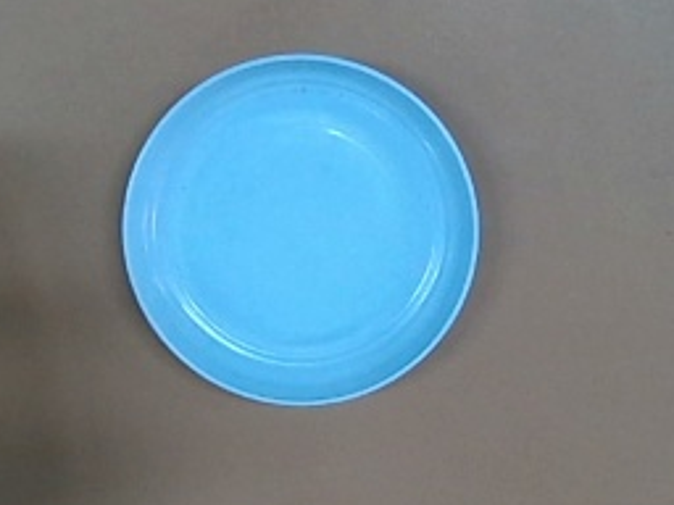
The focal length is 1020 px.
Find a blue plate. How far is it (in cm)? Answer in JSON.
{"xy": [304, 232], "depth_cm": 58.7}
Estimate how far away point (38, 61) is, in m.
0.58
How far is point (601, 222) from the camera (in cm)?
59.5
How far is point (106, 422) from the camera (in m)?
0.61
